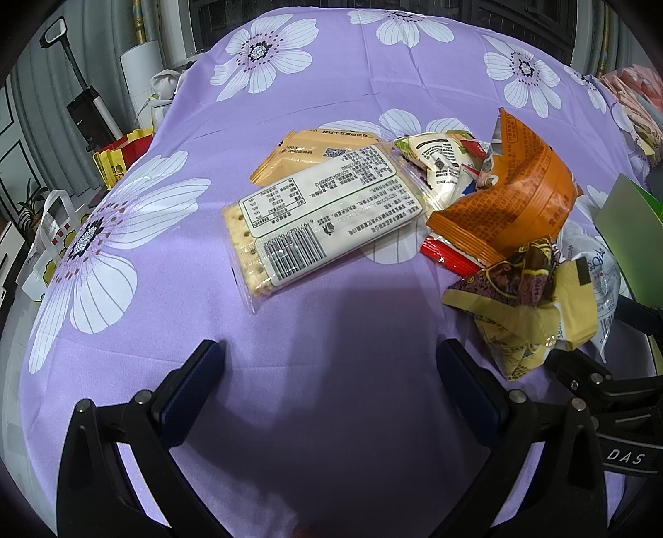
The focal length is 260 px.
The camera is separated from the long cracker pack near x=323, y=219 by 0.124 m.
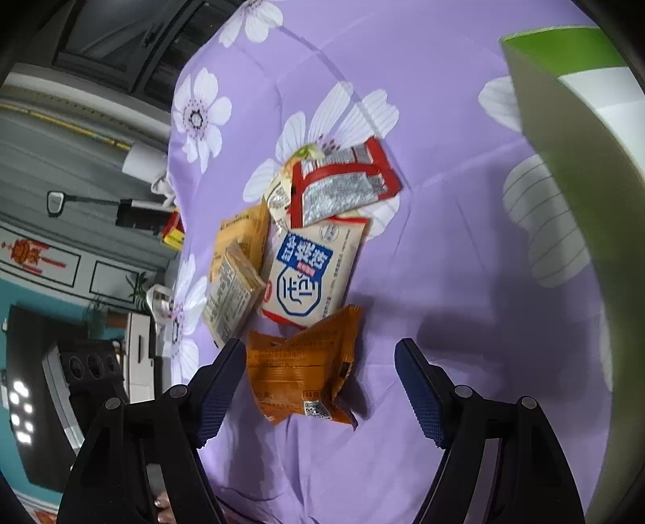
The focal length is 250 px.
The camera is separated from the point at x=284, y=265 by 0.192 m.
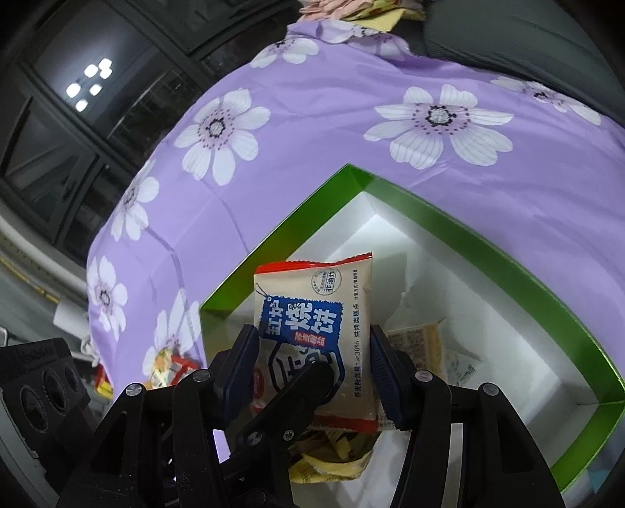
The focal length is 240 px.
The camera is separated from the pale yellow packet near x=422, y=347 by 0.111 m.
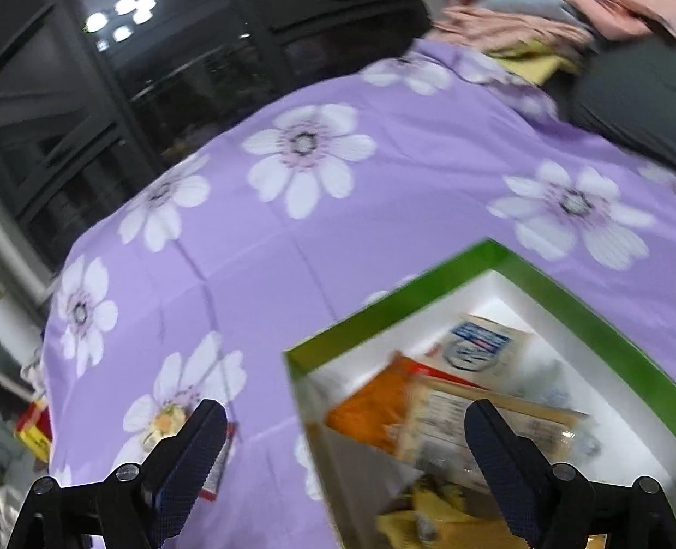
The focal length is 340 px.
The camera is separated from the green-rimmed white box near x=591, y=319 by 0.173 m.
